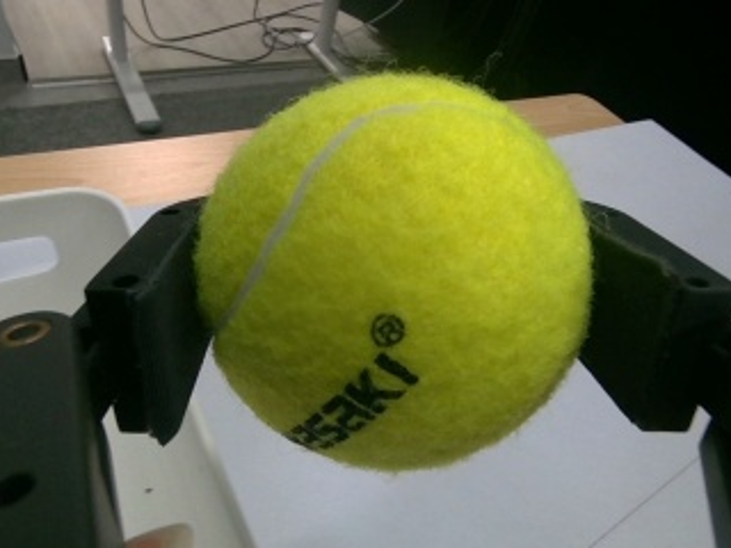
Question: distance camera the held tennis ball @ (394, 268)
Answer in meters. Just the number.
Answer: 0.070

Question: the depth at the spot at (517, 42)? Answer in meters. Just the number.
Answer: 1.539

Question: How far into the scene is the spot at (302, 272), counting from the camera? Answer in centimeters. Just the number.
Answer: 7.3

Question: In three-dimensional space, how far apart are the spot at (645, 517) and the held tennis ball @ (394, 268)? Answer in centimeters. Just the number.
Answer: 28.0

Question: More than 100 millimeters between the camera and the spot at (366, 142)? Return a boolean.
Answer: false

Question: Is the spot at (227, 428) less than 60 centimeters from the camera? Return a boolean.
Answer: true

